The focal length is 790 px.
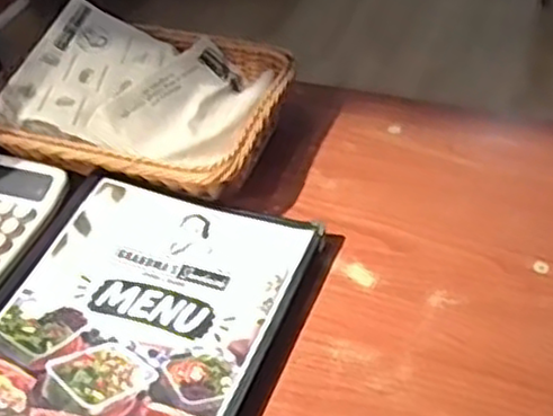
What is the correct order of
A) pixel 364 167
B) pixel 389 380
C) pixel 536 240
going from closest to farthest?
pixel 389 380
pixel 536 240
pixel 364 167

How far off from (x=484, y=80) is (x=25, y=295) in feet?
6.01

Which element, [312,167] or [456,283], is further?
[312,167]

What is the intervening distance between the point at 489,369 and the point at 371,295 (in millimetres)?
117

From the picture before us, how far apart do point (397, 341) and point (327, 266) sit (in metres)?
0.10

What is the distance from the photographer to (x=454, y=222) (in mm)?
703

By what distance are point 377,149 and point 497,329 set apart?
0.24 metres

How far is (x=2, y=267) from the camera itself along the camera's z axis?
2.370ft

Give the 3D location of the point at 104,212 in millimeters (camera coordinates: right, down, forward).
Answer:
(-153, 5, 734)

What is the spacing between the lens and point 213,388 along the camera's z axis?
0.60m

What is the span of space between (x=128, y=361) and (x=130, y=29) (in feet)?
1.21

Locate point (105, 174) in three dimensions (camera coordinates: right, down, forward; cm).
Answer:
(-15.6, -3.0, 75.4)

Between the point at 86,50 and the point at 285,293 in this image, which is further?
the point at 86,50

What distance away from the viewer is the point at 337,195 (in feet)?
2.49

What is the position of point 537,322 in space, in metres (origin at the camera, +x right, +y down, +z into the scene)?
(0.210, 0.092, 0.619)

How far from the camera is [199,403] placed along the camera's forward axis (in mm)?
599

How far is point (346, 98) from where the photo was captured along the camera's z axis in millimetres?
852

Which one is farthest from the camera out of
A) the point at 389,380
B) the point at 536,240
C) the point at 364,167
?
the point at 364,167

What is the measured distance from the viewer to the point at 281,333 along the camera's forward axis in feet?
2.09

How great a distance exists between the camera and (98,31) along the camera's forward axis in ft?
2.74

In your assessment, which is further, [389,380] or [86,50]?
[86,50]

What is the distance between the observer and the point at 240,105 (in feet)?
2.58

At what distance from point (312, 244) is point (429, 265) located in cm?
10.3
